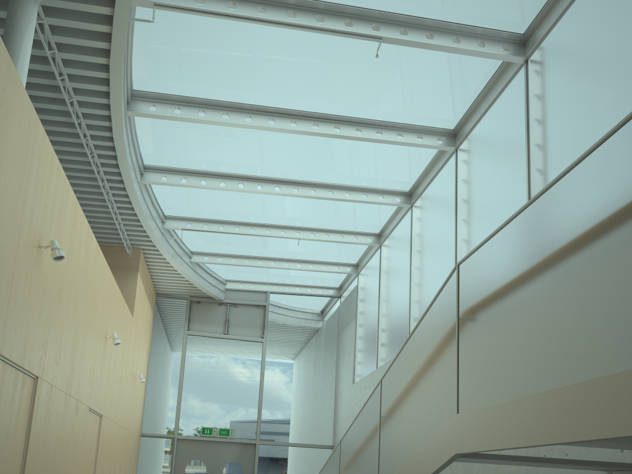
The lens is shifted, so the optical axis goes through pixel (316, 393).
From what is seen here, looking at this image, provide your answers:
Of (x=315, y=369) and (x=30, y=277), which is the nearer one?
(x=30, y=277)

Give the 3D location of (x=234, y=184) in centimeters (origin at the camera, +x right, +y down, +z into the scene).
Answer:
(-132, -341, 855)

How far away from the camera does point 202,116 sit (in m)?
6.78

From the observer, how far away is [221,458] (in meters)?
12.9

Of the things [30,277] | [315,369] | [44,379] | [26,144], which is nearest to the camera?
[26,144]

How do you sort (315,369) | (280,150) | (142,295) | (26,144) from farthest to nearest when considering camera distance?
(315,369) > (142,295) > (280,150) > (26,144)

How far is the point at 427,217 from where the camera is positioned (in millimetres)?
8370

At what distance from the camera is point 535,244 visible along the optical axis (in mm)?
2606

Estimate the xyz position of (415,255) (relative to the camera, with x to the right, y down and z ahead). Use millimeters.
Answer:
(1658, -2312, 8777)

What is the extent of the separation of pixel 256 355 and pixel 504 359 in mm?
10938

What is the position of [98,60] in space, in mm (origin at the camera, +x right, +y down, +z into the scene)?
(-2240, -3430, 5399)

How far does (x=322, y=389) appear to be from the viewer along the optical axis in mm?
13608

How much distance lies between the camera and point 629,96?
423 cm

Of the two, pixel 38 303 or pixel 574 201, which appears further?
pixel 38 303

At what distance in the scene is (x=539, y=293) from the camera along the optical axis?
2.54 meters

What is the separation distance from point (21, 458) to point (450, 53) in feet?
20.6

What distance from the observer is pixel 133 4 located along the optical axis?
198 inches

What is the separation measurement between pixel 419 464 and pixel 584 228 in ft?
6.49

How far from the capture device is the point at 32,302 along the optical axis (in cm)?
465

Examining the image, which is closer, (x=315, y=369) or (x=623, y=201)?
(x=623, y=201)

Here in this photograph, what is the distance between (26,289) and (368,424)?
3.29 meters

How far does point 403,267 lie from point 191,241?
4.67 m

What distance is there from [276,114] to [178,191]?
2.75 meters
